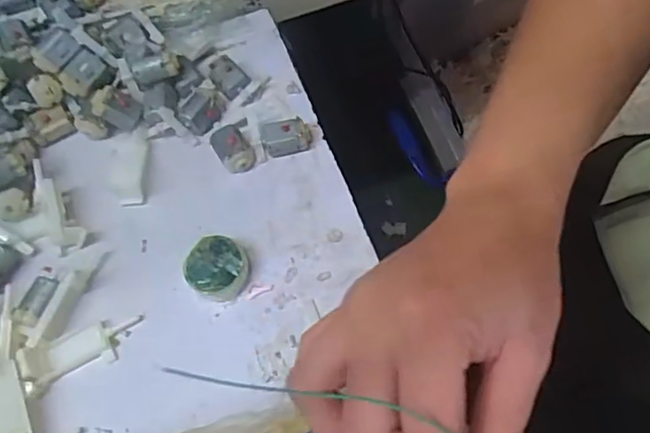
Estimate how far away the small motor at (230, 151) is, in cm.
36.7
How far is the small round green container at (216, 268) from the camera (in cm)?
33.3
